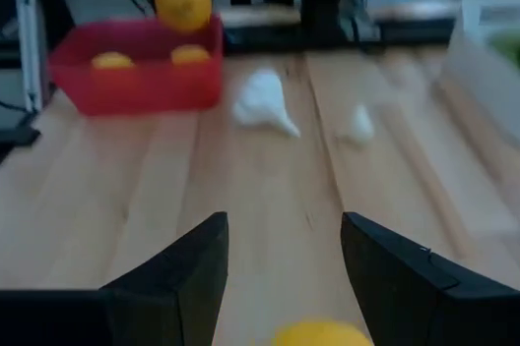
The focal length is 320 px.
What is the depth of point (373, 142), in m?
0.323
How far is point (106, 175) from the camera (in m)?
0.308
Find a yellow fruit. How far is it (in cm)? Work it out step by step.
Position in the image: (188, 17)
Opposite edges: (157, 12), (211, 12)
Size in the image = 211 - 157 = 54 px
Actual size ~ 5.0 cm
Depth = focal length * actual size / size in the image = 320 * 5.0 / 54 = 29.6 cm
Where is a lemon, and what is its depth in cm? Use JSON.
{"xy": [109, 60], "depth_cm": 36.1}
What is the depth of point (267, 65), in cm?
43.9
